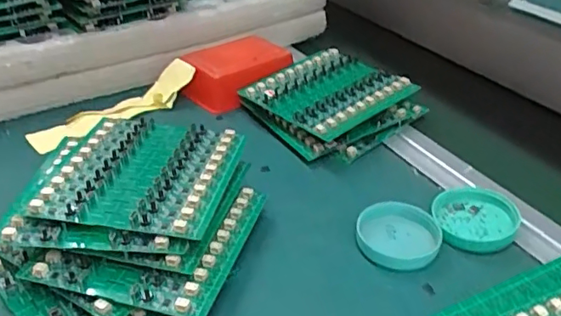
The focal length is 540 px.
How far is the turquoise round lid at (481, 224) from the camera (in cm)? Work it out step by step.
Opposite edges: (431, 214), (520, 214)
Physical size ≈ 7.3 cm
Size in the image = 520 - 431 = 89 px
Depth = focal length × physical size / size in the image = 540 × 7.3 / 89 = 44.3 cm
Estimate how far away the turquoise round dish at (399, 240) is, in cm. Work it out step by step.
Opposite edges: (355, 236), (443, 236)
Physical size ≈ 6.8 cm
Size in the image = 443 - 355 = 88 px
Depth = focal length × physical size / size in the image = 540 × 6.8 / 88 = 41.7 cm
